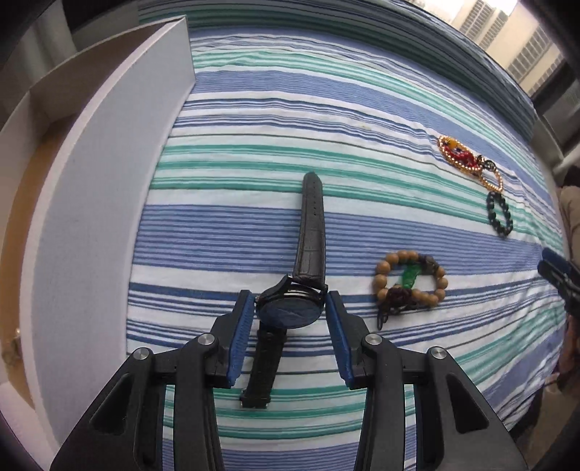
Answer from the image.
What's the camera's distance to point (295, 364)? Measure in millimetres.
143 mm
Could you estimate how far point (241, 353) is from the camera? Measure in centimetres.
7.8 cm
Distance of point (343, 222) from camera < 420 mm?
yes
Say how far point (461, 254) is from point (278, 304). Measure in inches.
8.3 in
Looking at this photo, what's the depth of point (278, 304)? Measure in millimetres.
111 mm
